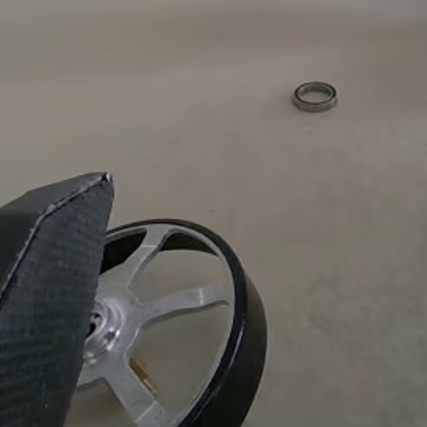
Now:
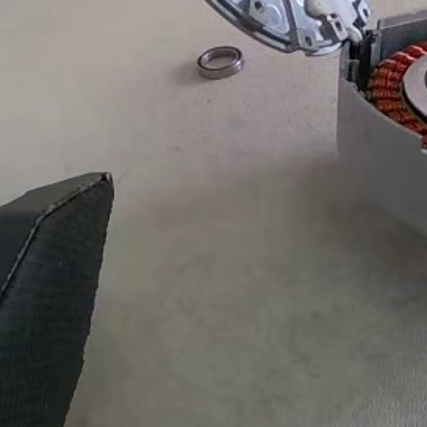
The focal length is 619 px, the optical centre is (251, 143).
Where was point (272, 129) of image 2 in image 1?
[375, 165]
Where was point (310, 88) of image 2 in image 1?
[405, 129]
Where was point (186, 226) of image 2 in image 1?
[308, 249]
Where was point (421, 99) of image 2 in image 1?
moved
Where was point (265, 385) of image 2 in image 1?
[406, 400]
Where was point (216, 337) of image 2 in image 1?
[354, 353]
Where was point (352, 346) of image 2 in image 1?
out of view
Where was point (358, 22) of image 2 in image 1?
moved
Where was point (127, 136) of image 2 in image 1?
[236, 159]
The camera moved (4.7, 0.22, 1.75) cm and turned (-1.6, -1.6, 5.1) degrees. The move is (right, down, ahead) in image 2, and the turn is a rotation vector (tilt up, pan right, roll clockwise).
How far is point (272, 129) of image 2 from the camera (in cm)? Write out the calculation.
In image 1: (375, 165)
Lens distortion: small
With the camera's turn undone = (375, 165) rotated by (1.6, 1.6, -5.1) degrees = (394, 136)
Parallax in x = 394 - 272 = 122 px
Pixels from centre = 394 - 251 = 143 px
Depth = (focal length · move right - pixels from centre · move ahead) / parallax = (619 · 4.7 - 143 · 1.75) / 122 = (2909.3 - 250.25) / 122 = 2659.05 / 122 = 21.8 cm
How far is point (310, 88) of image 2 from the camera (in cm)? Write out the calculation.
In image 1: (405, 129)
Lens distortion: small
With the camera's turn undone = (405, 129) rotated by (1.6, 1.6, -5.1) degrees = (421, 97)
Parallax in x = 421 - 310 = 111 px
Pixels from centre = 421 - 251 = 170 px
Depth = (focal length · move right - pixels from centre · move ahead) / parallax = (619 · 4.7 - 170 · 1.75) / 111 = (2909.3 - 297.5) / 111 = 2611.8 / 111 = 23.5 cm
